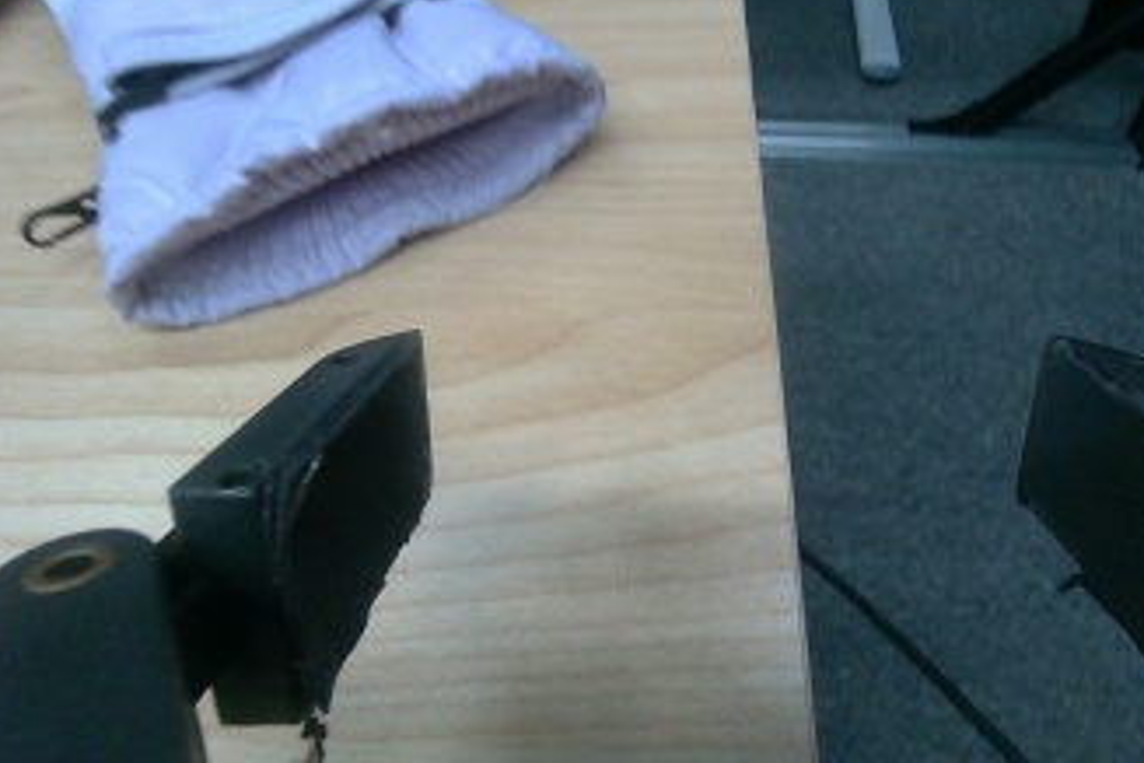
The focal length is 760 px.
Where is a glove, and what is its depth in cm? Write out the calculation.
Position in the image: (334, 106)
Edges: (103, 127), (528, 25)
Size in the image = √((528 - 103)² + (127 - 25)²) = 437 px
Real size ≈ 10.1 cm
Depth = focal length × real size / size in the image = 760 × 10.1 / 437 = 17.6 cm
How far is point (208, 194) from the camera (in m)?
0.153
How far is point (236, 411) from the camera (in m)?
0.151
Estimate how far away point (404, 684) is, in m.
0.115
